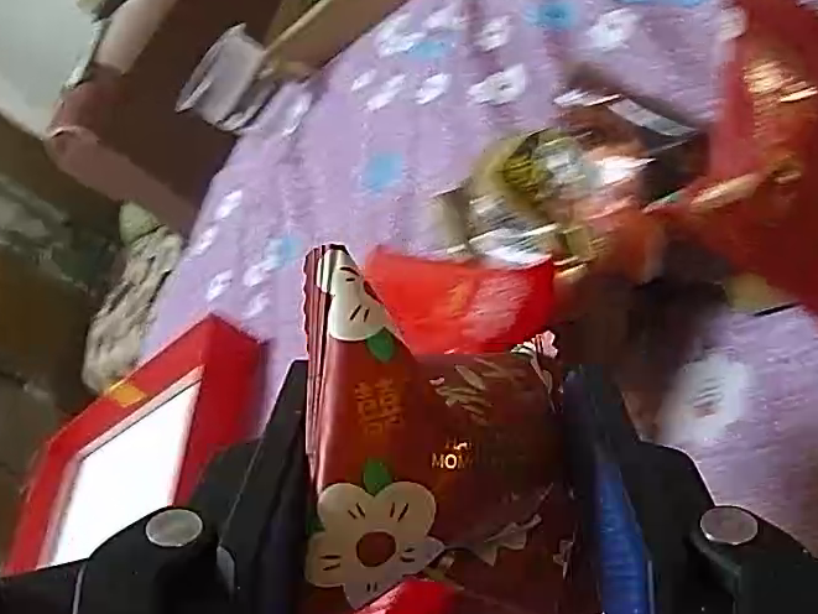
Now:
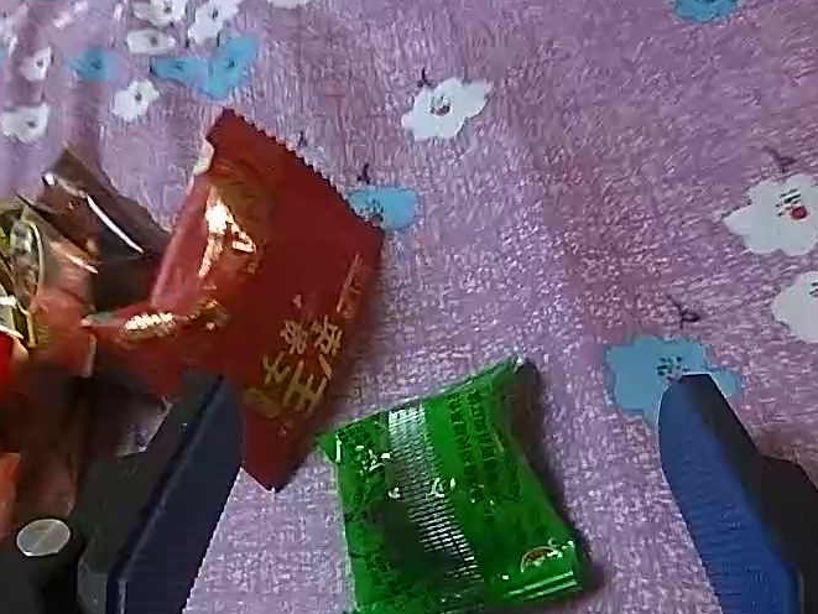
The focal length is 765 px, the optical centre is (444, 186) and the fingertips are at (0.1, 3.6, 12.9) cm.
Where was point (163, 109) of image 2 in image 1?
[644, 28]
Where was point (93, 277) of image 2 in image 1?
[644, 170]
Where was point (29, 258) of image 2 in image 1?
[563, 175]
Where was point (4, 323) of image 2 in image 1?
[544, 252]
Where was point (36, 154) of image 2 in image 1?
[522, 107]
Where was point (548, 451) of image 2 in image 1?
out of view
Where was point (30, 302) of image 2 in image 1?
[571, 218]
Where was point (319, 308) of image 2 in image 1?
out of view
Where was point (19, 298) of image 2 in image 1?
[557, 220]
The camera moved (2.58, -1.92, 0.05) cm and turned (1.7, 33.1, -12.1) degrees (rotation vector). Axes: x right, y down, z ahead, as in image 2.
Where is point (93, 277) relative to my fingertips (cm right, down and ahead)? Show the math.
Match in image 1: (644, 170)
Lens distortion: too large to triangulate
Depth ≈ 15.5 cm
Right of the camera ≈ -7.7 cm
Down from the camera ≈ 2.0 cm
Offset = (right, down, depth) - fingertips = (-7.7, 2.0, 15.5) - (0.1, 3.6, 12.9) = (-7.8, -1.6, 2.6) cm
Would closing now pinch that exact spot? no
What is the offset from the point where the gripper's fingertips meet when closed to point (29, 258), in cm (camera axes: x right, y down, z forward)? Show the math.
Match in image 1: (563, 175)
Lens distortion: too large to triangulate
Depth ≈ 16.2 cm
Right of the camera ≈ -9.9 cm
Down from the camera ≈ 1.7 cm
Offset = (right, down, depth) - fingertips = (-9.9, 1.7, 16.2) - (0.1, 3.6, 12.9) = (-10.0, -1.9, 3.3) cm
Would closing now pinch that exact spot? no
